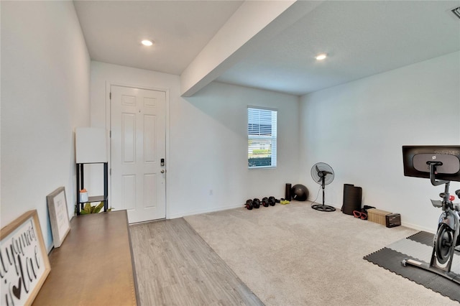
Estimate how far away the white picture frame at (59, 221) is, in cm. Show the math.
Edge pixels: (54, 190), (61, 244)
True size ≈ 35.0 cm
Apparent size = √((61 - 54)² + (244 - 190)²) = 54 px
Focal length ≈ 210 px
Depth = focal length · true size / apparent size = 210 · 35.0 / 54 = 136.1 cm
